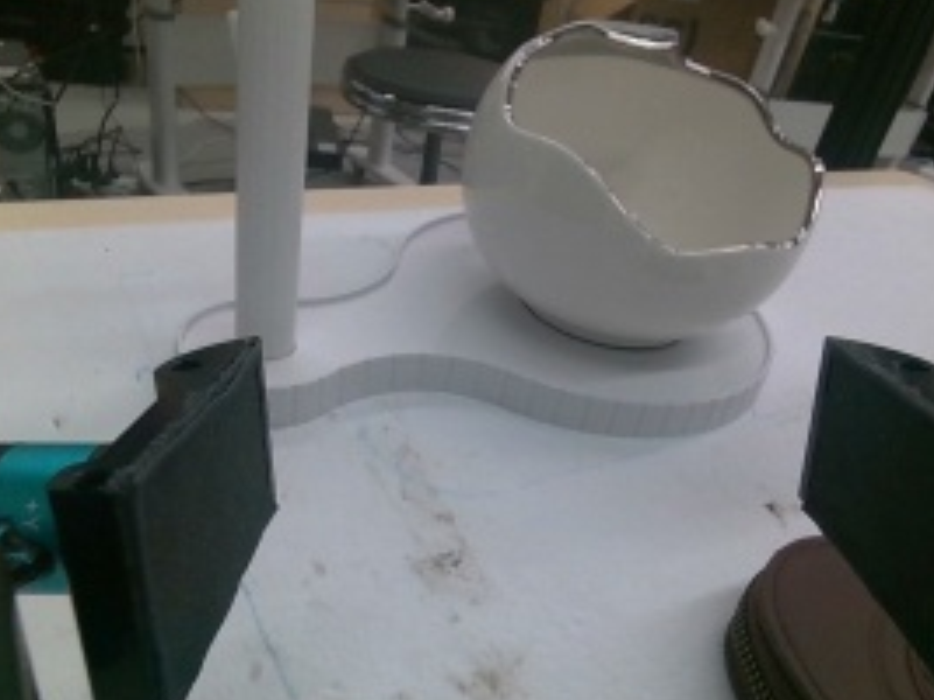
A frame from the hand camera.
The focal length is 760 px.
width across the white egg-shaped bowl (mm) = 129
